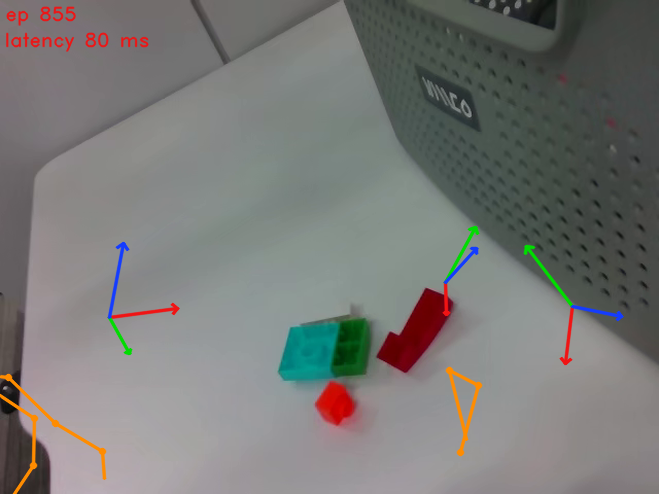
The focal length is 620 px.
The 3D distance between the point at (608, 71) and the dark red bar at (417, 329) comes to 18 cm.
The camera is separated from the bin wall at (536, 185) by 27 cm.
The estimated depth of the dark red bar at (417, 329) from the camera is 33 cm.
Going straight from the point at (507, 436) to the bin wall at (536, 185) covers 11 cm.
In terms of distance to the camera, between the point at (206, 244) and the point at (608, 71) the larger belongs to the point at (206, 244).
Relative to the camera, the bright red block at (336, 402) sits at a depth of 31 cm.
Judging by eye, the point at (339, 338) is 35 cm from the camera.
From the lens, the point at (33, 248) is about 57 cm away.
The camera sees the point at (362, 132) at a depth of 50 cm.
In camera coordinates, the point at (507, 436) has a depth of 28 cm.
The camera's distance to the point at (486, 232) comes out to 36 cm.
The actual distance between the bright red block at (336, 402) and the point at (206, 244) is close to 21 cm.
